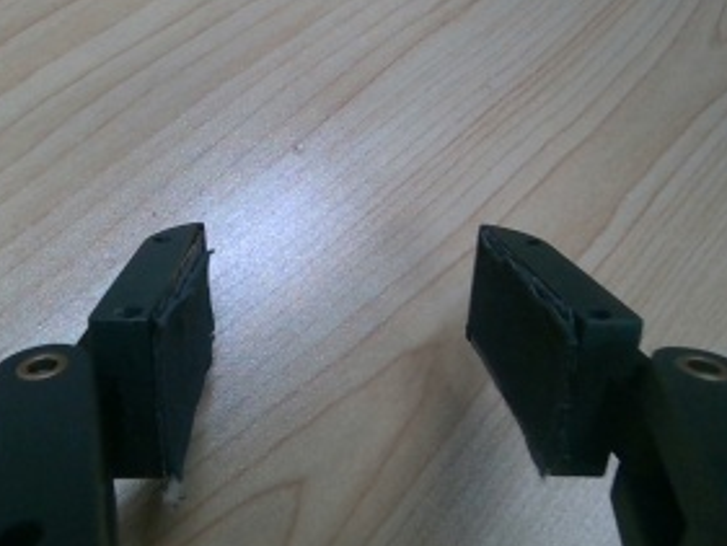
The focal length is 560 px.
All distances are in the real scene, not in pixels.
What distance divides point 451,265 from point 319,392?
4.3cm

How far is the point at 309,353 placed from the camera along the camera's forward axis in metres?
0.114

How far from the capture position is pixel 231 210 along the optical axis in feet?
0.398

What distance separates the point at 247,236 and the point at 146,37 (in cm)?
5.8

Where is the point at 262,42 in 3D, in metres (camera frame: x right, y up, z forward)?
(-0.026, 0.058, 0.141)

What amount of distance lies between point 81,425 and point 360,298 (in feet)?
0.234

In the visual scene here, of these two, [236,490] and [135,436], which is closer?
[135,436]

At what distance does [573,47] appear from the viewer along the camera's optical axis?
16.7cm

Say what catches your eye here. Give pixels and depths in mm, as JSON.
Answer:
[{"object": "desk", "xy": [146, 94], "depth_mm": 127}]

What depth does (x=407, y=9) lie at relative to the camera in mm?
157

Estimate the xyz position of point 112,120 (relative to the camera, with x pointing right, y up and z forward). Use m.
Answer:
(-0.057, 0.035, 0.122)

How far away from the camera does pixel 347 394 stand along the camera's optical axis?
0.371 feet

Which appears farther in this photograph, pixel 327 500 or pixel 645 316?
pixel 645 316

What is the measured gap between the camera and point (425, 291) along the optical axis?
0.413 feet

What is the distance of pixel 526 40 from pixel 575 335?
11.7 cm

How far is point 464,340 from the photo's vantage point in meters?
0.124

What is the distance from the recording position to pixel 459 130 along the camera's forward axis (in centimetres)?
14.6
